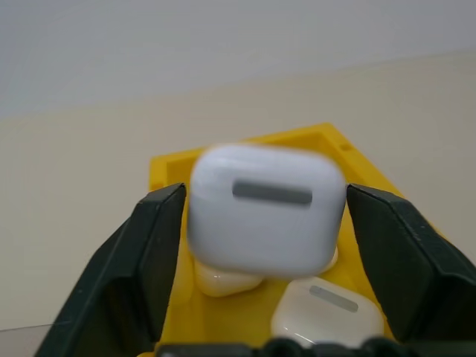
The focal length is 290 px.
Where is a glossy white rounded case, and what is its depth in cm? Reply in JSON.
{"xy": [266, 210], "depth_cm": 8.9}
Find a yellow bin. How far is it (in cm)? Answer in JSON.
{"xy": [172, 168], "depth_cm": 17.5}
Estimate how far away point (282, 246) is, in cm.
9.0
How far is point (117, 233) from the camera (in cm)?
6.9
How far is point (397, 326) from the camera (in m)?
0.070
